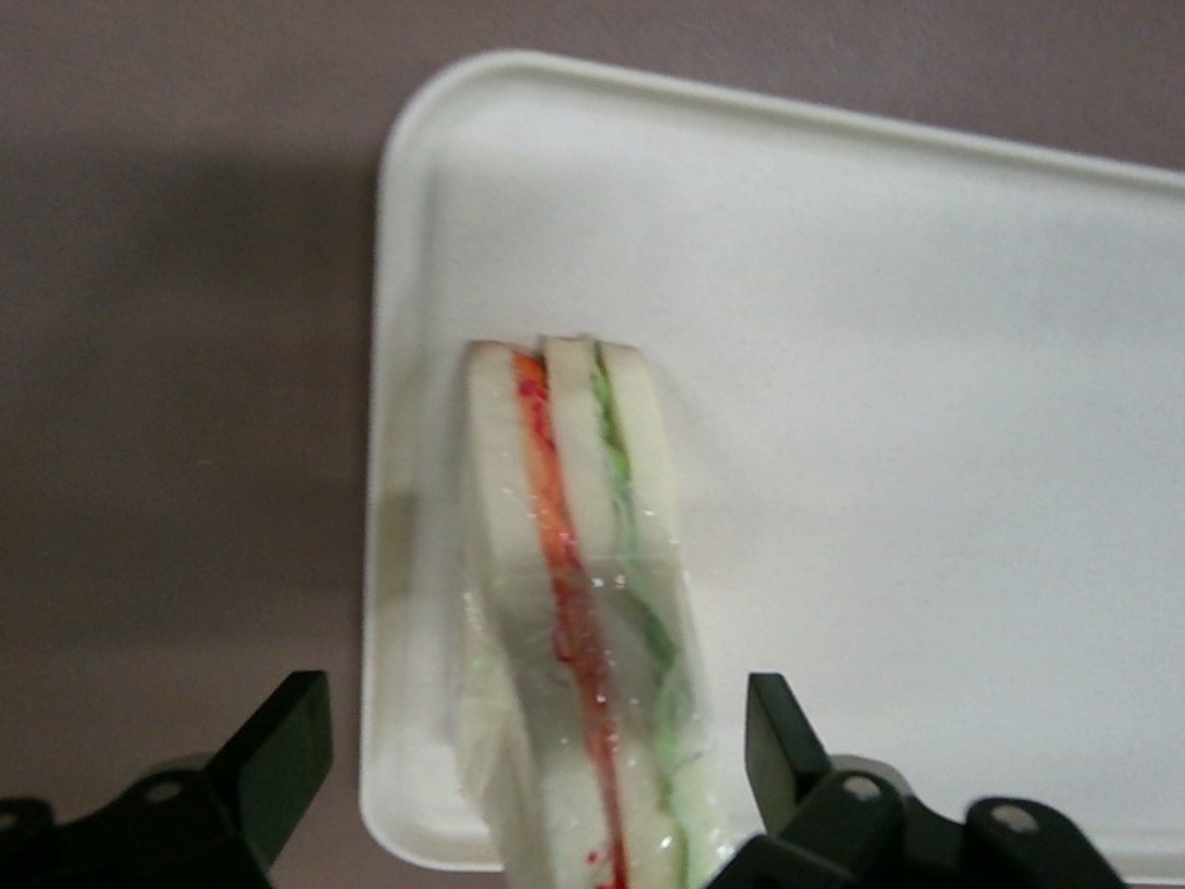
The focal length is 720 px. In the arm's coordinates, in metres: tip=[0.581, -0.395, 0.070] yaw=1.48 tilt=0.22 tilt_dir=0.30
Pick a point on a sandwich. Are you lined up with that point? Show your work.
Sandwich: pixel (584, 612)
Spot straight below the gripper: (544, 684)
Error right in the image ≈ 0.010 m
Error up in the image ≈ 0.012 m
Image right, in the arm's axes = (cos(yaw), sin(yaw)) = (cos(1.48), sin(1.48)) = (0.091, 0.996)
Image up, in the arm's axes = (-sin(yaw), cos(yaw)) = (-0.996, 0.091)
Move = error right × image right + error up × image up = 0.010 × (0.091, 0.996) + 0.012 × (-0.996, 0.091) = (-0.011, 0.011) m
New position = tip + move = (0.581, -0.395) + (-0.011, 0.011) = (0.570, -0.384) m
Length of the move = √((-0.011)² + 0.011²) = 0.016 m
Lined up (within 0.02 m)? 0.016 < 0.02, so yes
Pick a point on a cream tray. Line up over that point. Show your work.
Cream tray: pixel (891, 371)
Spot straight below the gripper: (544, 684)
Error right in the image ≈ 0.109 m
Error up in the image ≈ 0.052 m
Image right, in the arm's axes = (cos(yaw), sin(yaw)) = (cos(1.48), sin(1.48)) = (0.091, 0.996)
Image up, in the arm's axes = (-sin(yaw), cos(yaw)) = (-0.996, 0.091)
Move = error right × image right + error up × image up = 0.109 × (0.091, 0.996) + 0.052 × (-0.996, 0.091) = (-0.042, 0.113) m
New position = tip + move = (0.581, -0.395) + (-0.042, 0.113) = (0.539, -0.282) m
Length of the move = √((-0.042)² + 0.113²) = 0.121 m
Lined up before the move (within 0.02 m)? 0.121 ≥ 0.02, so no
